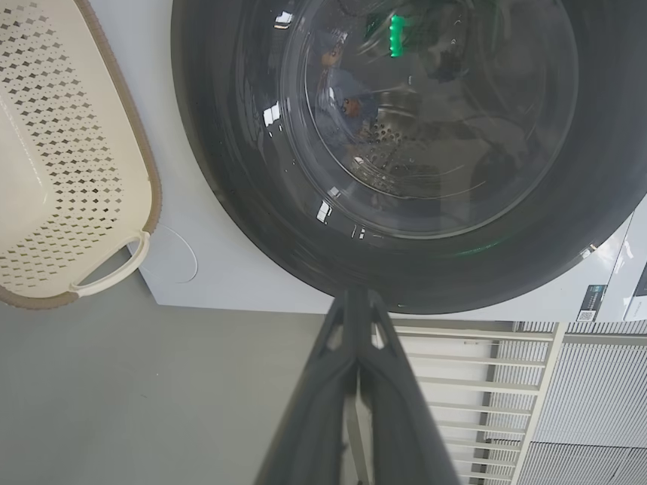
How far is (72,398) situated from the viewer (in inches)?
20.67

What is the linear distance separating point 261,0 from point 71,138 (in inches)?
11.01

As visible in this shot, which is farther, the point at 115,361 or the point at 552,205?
the point at 115,361

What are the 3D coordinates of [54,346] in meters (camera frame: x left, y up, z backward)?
(0.341, -0.133, -0.501)

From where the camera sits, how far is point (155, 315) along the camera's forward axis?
686 mm

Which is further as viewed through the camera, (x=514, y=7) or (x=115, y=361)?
(x=115, y=361)

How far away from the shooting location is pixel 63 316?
1.689 ft

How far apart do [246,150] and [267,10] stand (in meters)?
0.136

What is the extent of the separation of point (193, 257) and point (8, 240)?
0.664ft

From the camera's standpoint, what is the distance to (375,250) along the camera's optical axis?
0.446 m

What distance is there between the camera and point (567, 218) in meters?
0.353

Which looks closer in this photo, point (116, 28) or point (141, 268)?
point (116, 28)

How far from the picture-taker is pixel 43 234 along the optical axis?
0.467 m

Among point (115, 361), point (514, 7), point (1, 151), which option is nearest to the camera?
point (514, 7)

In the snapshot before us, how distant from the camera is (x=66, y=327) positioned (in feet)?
1.704

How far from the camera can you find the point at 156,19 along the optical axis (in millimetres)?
377

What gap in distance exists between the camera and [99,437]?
0.564 meters

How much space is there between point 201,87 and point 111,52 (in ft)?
0.403

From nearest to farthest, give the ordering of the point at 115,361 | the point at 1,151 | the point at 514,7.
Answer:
the point at 514,7
the point at 1,151
the point at 115,361

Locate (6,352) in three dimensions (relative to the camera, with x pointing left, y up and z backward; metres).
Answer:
(0.354, -0.124, -0.441)

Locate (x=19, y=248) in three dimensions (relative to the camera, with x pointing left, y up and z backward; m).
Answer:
(0.345, -0.007, -0.449)

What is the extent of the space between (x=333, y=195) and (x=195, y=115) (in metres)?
0.175

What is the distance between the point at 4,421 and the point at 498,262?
0.583m
